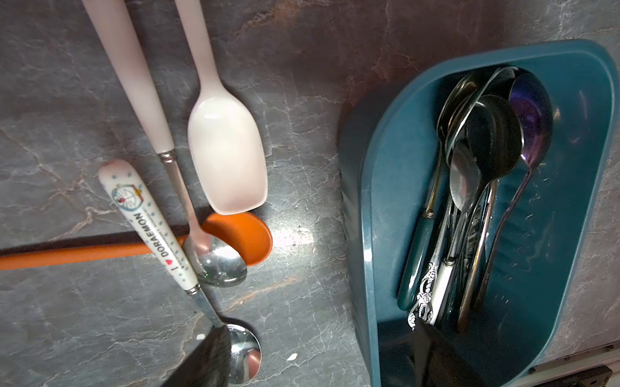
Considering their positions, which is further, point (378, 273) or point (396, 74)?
point (378, 273)

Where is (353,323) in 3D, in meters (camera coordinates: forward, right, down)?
(0.238, 0.040, 0.109)

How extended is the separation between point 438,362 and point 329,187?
0.410 feet

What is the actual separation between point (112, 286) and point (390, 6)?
23.6 cm

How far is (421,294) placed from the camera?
0.723 ft

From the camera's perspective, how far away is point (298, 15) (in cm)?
14.7

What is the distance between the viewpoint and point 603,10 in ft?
0.639

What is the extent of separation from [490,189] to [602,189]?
190 mm

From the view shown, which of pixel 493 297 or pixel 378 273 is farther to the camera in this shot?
pixel 493 297

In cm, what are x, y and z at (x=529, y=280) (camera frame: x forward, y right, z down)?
(21.6, 18.5, 6.9)

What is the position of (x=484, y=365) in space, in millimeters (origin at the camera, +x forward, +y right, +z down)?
(228, 154, 141)

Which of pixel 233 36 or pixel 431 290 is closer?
pixel 233 36

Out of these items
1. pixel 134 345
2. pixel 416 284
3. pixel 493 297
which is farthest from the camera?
pixel 493 297

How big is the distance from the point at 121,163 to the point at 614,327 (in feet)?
2.148

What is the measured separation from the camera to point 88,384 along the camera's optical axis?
0.193 m

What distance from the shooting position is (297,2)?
145mm

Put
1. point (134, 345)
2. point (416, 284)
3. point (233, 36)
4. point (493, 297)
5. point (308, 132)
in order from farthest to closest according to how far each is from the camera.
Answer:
point (493, 297) > point (416, 284) > point (134, 345) > point (308, 132) > point (233, 36)

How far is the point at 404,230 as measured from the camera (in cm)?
21.3

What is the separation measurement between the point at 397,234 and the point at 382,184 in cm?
4.6

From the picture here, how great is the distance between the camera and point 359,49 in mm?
161

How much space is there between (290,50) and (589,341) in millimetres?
572

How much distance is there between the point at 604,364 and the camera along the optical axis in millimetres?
420

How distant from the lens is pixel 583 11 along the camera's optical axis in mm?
191
